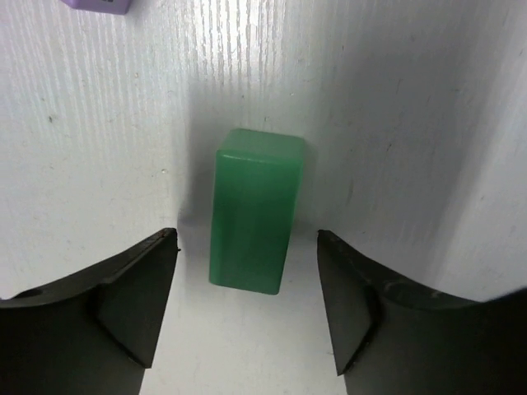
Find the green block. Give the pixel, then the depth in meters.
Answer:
(254, 210), 0.115 meters

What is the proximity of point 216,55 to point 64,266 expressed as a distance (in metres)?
0.144

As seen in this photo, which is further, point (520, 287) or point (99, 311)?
point (520, 287)

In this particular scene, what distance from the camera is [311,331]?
18.1 centimetres

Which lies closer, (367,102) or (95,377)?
(95,377)

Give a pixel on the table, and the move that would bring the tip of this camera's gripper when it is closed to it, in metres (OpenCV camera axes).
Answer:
(99, 148), offset (-0.065, -0.040, -0.005)

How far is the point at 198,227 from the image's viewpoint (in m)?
0.158

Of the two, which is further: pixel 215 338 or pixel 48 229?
pixel 215 338

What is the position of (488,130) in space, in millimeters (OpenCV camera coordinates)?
(88, -27, 122)

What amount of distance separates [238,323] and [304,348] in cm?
4.1

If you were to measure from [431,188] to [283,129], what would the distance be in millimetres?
67

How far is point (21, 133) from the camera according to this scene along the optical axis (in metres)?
0.146

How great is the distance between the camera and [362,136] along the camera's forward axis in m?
0.128

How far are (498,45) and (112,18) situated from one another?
13.8 centimetres

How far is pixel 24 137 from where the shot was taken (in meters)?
0.147

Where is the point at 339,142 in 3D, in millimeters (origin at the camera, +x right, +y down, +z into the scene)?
(33, -23, 131)

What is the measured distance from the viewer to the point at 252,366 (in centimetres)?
20.1

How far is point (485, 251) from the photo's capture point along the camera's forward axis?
14.5 cm

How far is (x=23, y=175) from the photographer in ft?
0.512
